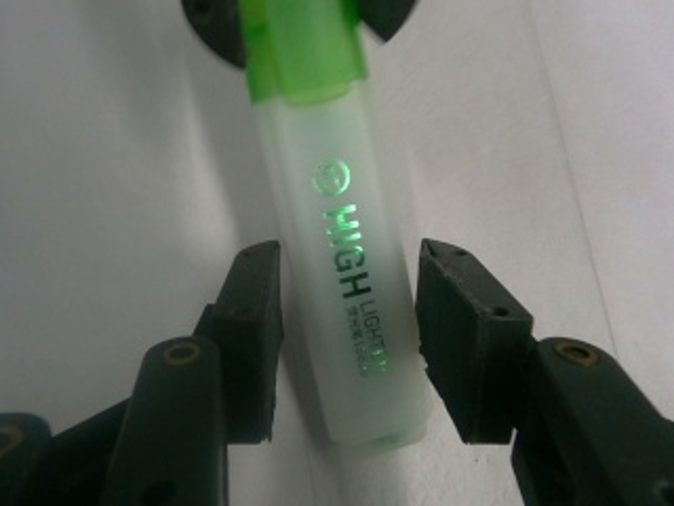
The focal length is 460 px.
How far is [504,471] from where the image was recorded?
0.122 metres

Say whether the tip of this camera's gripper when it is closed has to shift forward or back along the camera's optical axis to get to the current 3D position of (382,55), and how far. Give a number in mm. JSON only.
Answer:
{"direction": "forward", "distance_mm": 27}

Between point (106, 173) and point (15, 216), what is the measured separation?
0.024 m

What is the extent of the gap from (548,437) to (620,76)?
14.2cm

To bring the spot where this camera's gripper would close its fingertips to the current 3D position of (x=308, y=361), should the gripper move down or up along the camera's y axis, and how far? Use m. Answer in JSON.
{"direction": "down", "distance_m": 0.021}

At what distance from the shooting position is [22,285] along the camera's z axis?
0.106 meters

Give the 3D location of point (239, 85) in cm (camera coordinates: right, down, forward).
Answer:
(-2.8, -4.8, 12.8)

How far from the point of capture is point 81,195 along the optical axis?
4.45 inches

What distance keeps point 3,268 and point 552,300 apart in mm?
147

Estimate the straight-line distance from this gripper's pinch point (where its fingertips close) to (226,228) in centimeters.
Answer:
3.4

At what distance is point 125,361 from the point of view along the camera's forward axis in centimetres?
10.8

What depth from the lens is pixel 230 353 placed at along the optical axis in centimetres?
6.9

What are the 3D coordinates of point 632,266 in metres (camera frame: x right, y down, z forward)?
(0.090, 0.004, 0.144)

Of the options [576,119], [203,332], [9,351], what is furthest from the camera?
[576,119]

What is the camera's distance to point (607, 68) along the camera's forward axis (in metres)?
0.158

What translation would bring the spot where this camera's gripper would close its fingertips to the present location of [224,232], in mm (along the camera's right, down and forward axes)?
(-32, -12, 6)

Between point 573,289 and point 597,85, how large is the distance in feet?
0.230

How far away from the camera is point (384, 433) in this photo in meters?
0.091

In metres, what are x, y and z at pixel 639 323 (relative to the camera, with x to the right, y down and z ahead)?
(0.089, 0.021, 0.140)

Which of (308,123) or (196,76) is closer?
(308,123)

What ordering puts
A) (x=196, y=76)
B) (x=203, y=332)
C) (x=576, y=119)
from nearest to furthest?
1. (x=203, y=332)
2. (x=196, y=76)
3. (x=576, y=119)

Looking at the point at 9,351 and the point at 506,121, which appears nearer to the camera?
the point at 9,351

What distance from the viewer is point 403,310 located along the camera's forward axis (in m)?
0.086

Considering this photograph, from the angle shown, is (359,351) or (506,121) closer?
(359,351)

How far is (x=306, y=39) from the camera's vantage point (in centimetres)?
7.1

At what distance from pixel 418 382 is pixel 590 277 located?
7.9cm

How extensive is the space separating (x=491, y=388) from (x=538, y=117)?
0.106 m
